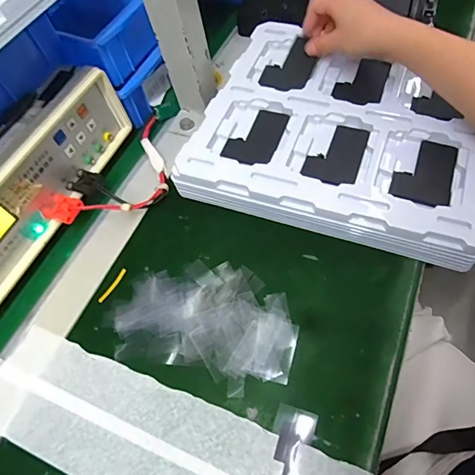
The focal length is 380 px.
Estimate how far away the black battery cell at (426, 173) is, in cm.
39.2
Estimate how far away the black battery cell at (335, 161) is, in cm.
41.3
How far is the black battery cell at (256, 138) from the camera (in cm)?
43.2
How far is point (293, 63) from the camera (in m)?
0.47
